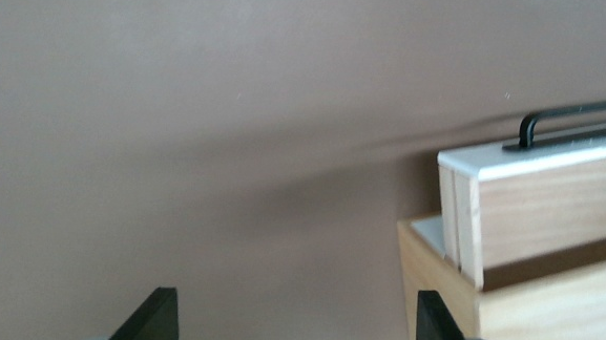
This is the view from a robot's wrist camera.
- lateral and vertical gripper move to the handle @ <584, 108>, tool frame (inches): 11 to the right, 3 up
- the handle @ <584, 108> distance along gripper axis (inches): 10
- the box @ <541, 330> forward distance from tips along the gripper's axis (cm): 21
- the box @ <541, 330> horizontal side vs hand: right
